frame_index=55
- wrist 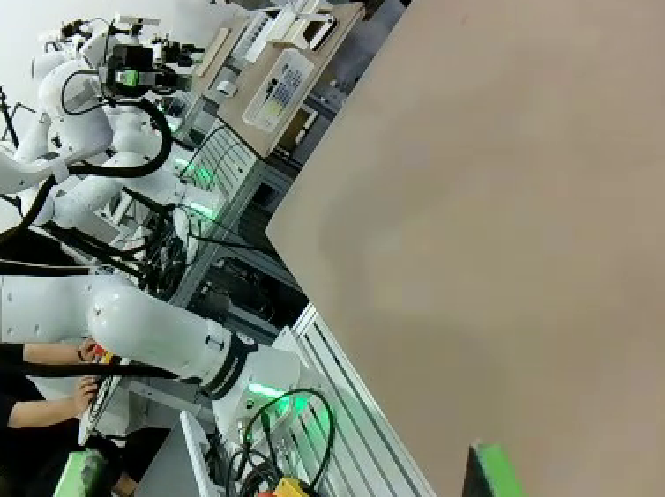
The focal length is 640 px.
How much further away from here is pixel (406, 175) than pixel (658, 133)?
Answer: 35.4cm
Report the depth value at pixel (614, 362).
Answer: 46.4cm
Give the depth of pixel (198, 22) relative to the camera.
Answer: 353.8cm
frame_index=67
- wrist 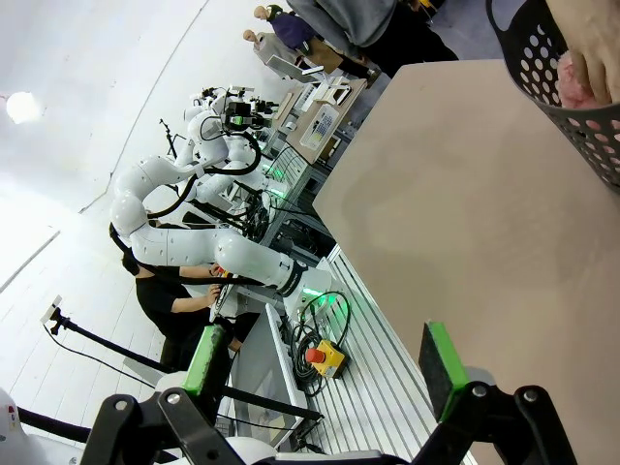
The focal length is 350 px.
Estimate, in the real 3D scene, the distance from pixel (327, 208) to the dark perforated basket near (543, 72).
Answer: 81.8cm
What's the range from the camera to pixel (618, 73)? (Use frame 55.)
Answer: 60.9cm
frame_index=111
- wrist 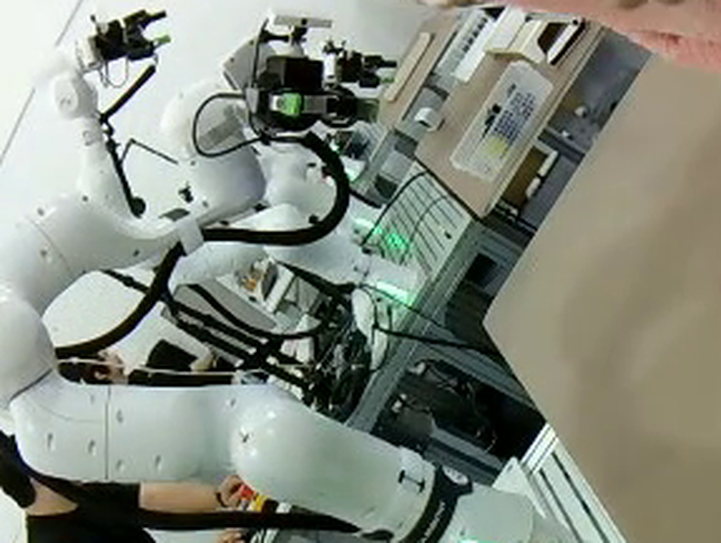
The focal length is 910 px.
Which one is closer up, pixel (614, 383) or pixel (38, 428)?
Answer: pixel (614, 383)
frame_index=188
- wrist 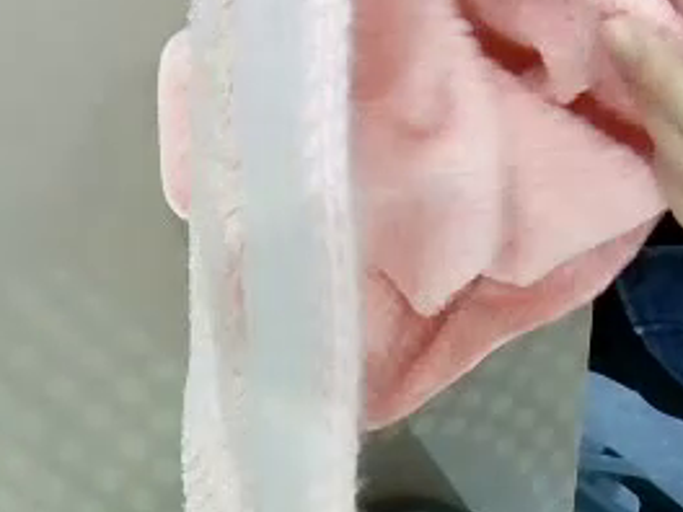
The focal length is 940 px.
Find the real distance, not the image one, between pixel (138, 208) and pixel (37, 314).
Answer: 7.3cm
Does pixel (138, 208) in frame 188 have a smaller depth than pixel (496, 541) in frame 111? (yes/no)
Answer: yes
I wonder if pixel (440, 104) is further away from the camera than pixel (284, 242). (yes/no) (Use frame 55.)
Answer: no
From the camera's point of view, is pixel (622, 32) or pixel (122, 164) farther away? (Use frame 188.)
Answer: pixel (122, 164)
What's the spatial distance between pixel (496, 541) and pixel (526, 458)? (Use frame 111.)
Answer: 17.8cm
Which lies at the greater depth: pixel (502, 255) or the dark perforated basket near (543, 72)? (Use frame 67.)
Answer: pixel (502, 255)
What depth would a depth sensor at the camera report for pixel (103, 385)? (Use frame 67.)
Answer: 197.1cm
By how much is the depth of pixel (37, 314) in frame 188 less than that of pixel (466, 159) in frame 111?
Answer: 219.0cm
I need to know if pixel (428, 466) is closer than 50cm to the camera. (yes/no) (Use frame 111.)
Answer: no
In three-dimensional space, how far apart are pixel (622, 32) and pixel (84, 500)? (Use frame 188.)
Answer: 35.0cm
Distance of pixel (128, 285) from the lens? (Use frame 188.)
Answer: 46.1cm
